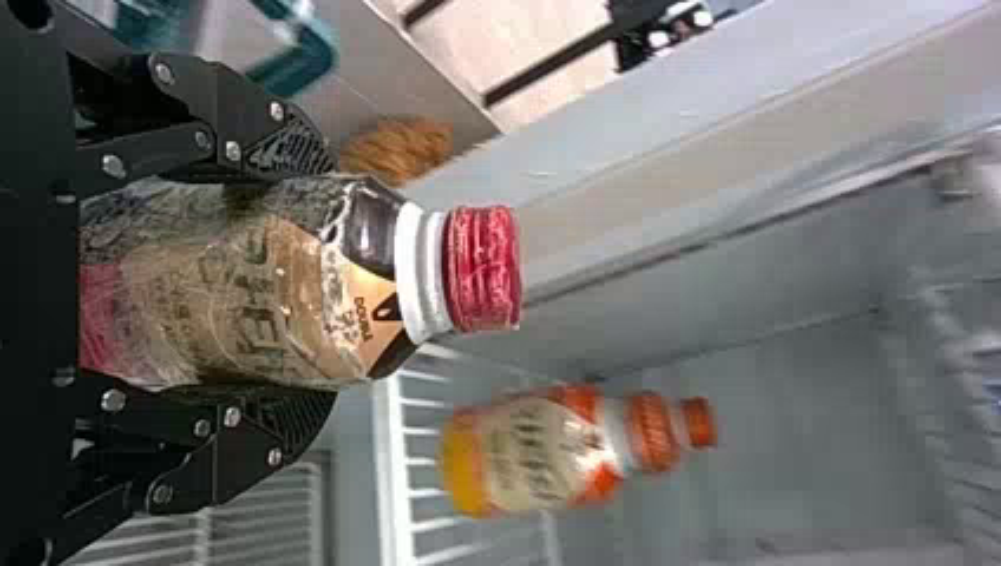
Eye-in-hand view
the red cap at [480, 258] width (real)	0.018 m
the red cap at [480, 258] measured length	0.030 m
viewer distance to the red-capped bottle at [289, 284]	0.124 m
